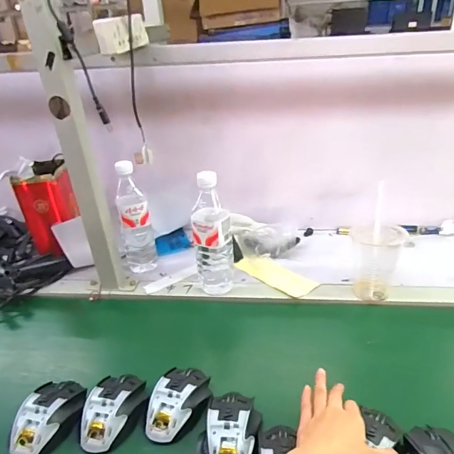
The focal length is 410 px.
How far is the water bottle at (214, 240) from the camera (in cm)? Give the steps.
Edge pixels: (205, 170), (217, 294)
Actual size ≈ 22.6 cm
Apparent size = √((217 - 205)² + (294 - 170)²) = 125 px
Distance = focal length · actual size / apparent size = 410 · 22.6 / 125 = 74.1 cm
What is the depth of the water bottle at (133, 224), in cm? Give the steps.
Edge pixels: (125, 160), (143, 274)
Actual size ≈ 23.3 cm
Apparent size = √((143 - 125)² + (274 - 160)²) = 115 px
Distance = focal length · actual size / apparent size = 410 · 23.3 / 115 = 83.1 cm
